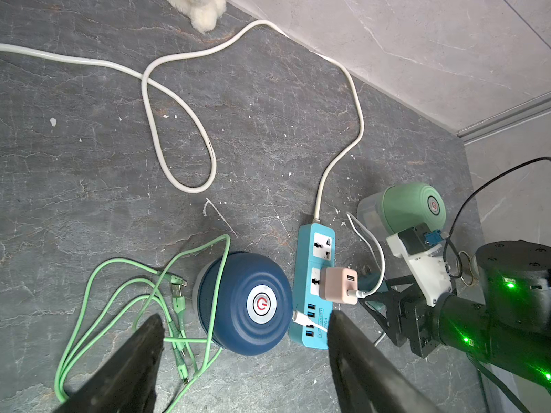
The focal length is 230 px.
> How far are the pincers' tips from the mint green grinder (centimetres)? Round it.
~36 cm.
> Along the gripper's forward direction, how far do the fingertips have left to the blue power strip (centimetres)? Round it.
~21 cm.
> Where does the blue power strip sit, left or right, with respect to the gripper?
Right.
